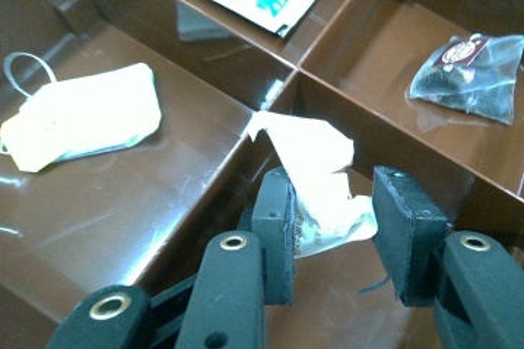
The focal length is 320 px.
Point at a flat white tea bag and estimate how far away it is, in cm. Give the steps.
Pixel: (85, 116)
Edges: (17, 111), (160, 123)
Size in the image = √((160 - 17)² + (123 - 111)²) = 144 px
True size ≈ 6.1 cm
Depth = focal length · true size / size in the image = 320 · 6.1 / 144 = 13.6 cm
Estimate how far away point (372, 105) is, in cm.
17.2
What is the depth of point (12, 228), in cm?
13.0
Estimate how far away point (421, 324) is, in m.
0.138
